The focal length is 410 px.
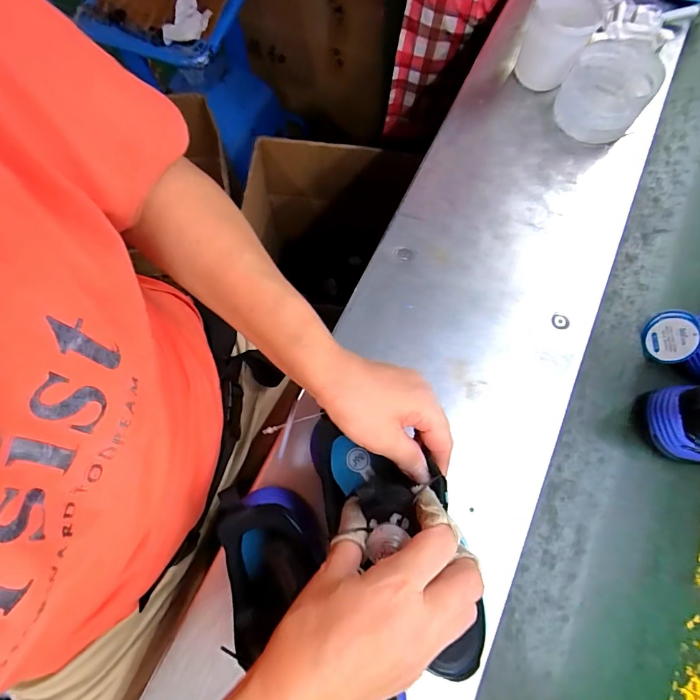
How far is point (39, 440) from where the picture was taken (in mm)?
165

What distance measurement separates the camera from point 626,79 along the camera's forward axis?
0.49 meters

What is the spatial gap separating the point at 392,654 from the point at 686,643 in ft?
1.07

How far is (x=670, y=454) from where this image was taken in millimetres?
393

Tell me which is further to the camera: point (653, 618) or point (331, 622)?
point (653, 618)

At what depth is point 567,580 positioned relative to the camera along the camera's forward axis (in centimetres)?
36.7

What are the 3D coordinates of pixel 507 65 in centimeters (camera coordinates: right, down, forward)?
(20.1, -36.2, 51.8)

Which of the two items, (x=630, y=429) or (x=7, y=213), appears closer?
(x=7, y=213)

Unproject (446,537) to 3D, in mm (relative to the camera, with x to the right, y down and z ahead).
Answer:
(55, 106, 231)

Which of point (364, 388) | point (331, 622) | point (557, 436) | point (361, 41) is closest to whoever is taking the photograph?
point (331, 622)

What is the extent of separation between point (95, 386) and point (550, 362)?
392 mm

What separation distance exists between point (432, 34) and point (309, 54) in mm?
632

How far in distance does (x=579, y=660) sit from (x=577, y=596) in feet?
0.16

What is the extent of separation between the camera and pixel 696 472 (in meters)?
0.40

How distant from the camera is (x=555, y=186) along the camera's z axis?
18.63 inches

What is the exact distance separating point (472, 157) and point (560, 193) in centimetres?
11.0

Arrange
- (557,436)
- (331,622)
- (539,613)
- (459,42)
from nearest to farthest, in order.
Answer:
(331,622) < (539,613) < (557,436) < (459,42)

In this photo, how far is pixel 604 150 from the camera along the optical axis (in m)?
0.49

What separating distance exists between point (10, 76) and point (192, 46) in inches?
30.83

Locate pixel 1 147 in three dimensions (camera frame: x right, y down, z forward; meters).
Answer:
(-0.126, -0.074, 0.148)

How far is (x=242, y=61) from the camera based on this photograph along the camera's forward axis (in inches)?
41.92

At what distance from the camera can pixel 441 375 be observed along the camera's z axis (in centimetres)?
40.0

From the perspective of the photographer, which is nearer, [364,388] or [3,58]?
[3,58]
